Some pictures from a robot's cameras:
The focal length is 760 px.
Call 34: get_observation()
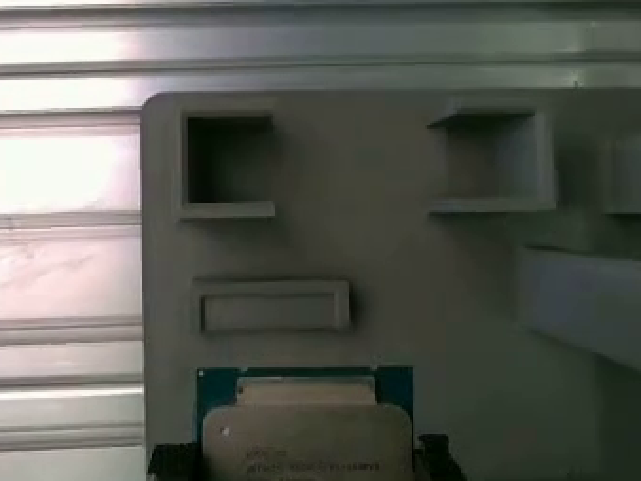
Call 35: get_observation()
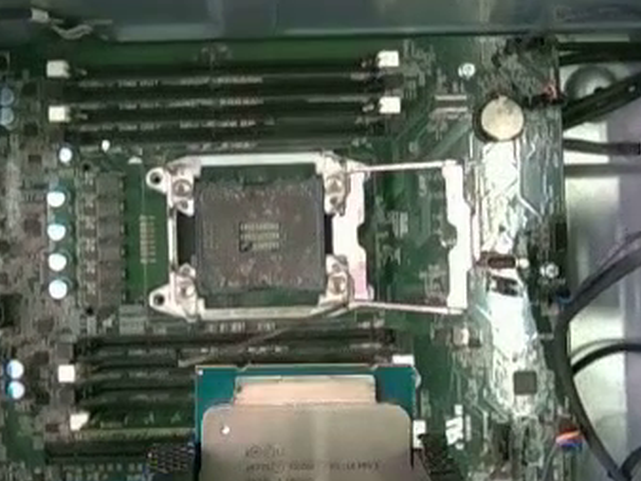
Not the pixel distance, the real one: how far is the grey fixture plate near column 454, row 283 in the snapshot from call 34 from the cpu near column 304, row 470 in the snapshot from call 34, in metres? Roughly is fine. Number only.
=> 0.15
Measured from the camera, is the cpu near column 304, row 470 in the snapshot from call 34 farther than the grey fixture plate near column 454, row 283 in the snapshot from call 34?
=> Nope
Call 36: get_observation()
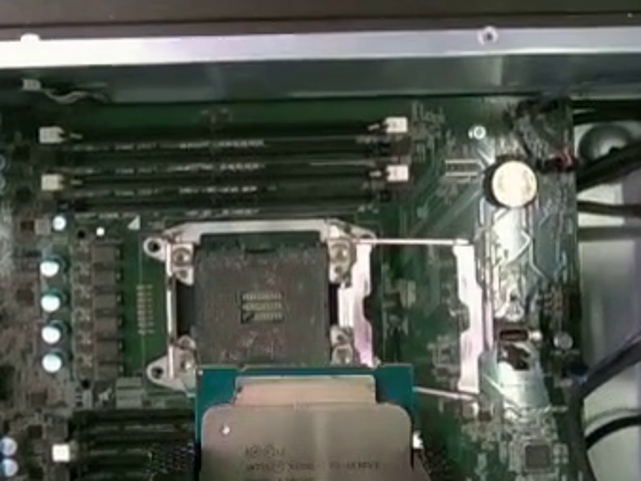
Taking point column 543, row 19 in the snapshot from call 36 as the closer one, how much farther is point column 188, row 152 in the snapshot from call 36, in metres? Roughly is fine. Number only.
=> 0.14
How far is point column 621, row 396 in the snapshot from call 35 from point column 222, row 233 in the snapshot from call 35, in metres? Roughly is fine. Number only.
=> 0.21
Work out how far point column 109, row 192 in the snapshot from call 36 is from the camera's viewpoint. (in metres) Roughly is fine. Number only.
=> 0.33
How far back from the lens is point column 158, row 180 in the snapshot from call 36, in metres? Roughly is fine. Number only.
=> 0.33
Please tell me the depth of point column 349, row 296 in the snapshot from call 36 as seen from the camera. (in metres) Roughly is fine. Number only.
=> 0.33
